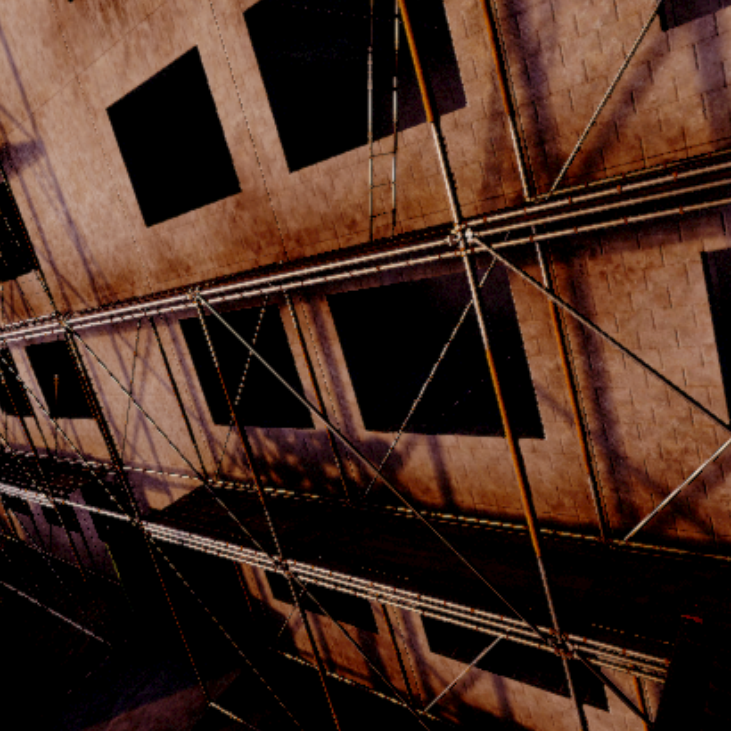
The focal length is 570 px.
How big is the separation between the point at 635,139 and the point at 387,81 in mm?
11651

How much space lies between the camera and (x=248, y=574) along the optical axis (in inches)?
506

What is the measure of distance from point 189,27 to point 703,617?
30.4ft

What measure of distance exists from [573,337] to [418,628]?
606 cm

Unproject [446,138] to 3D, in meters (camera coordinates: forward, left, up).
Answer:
(6.27, -0.92, 2.60)

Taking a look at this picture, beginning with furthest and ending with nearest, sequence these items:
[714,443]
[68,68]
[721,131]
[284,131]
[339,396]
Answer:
1. [68,68]
2. [339,396]
3. [284,131]
4. [714,443]
5. [721,131]

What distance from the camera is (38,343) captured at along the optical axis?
51.0 ft

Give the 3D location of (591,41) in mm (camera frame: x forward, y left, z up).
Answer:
(5033, -2108, 3031)

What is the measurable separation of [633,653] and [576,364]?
9.13 feet

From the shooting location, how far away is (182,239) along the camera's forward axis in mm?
9977

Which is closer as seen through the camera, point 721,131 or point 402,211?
point 721,131

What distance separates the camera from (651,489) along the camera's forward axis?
641 cm

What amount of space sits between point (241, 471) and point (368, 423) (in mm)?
3768

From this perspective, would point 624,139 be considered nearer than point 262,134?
Yes

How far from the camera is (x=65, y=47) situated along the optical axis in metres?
10.0

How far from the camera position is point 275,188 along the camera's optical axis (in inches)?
321

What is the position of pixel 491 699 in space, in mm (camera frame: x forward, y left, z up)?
(9423, -1975, -5186)

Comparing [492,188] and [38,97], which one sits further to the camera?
[38,97]

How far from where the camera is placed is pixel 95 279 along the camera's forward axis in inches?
488

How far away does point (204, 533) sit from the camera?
9.90m

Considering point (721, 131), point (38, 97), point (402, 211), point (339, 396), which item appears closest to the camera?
point (721, 131)

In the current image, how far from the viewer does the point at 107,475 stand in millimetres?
15733

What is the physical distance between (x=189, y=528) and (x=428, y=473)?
14.9 ft
